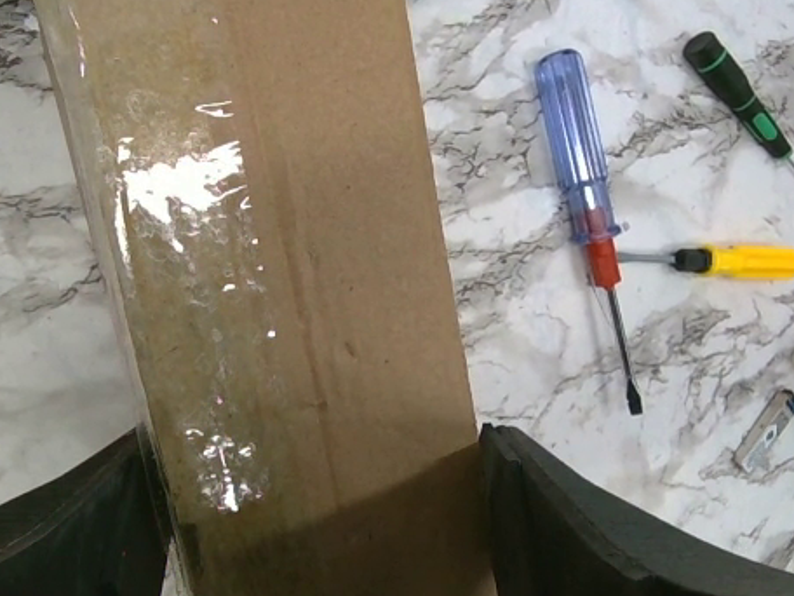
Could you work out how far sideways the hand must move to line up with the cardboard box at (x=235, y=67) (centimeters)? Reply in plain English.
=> Looks like 1.4 centimetres left.
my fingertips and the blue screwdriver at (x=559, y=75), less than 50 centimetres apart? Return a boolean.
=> true
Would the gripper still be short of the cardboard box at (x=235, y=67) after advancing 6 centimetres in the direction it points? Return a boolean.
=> false
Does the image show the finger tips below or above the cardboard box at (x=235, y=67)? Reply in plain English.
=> The finger tips appear below the cardboard box at (x=235, y=67) in the image.
